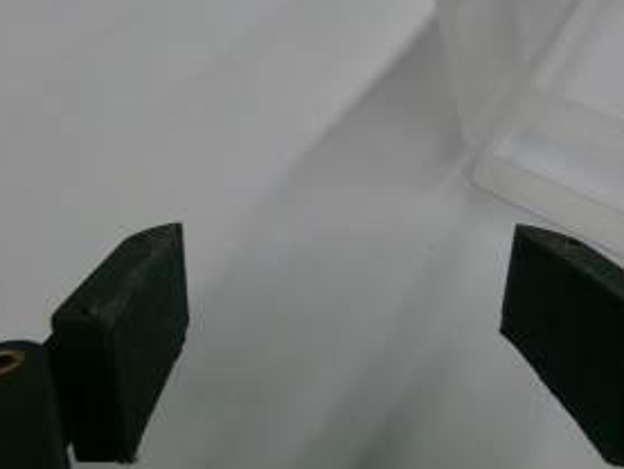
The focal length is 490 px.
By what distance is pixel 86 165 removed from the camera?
20.7 cm

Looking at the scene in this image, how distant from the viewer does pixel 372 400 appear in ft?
0.508

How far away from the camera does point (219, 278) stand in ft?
0.585

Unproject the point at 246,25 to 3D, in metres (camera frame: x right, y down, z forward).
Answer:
(-0.034, -0.109, 0.252)

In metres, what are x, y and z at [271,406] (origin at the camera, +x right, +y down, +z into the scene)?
(-0.013, 0.054, 0.155)

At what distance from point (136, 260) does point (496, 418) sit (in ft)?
0.398

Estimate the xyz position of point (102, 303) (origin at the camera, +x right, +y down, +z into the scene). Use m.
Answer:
(-0.030, 0.010, 0.070)

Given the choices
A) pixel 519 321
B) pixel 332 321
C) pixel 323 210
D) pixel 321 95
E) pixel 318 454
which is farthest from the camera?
pixel 321 95

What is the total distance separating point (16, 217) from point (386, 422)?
16.2cm

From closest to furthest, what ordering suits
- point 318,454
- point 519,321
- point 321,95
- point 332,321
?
point 519,321 → point 318,454 → point 332,321 → point 321,95

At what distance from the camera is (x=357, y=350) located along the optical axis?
163 mm

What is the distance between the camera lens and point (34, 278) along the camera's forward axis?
0.592ft

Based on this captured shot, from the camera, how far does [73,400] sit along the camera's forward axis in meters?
0.070

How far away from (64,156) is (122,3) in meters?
0.110

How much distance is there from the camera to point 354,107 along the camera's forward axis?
0.719 ft

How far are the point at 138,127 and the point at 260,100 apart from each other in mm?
56

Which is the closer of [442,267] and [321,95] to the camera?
[442,267]

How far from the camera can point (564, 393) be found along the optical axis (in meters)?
0.086

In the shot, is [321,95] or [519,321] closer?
[519,321]

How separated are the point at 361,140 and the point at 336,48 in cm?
6.1

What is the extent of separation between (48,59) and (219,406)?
199 millimetres

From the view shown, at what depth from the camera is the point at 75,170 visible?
0.678 ft

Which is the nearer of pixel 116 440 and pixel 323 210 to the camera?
pixel 116 440
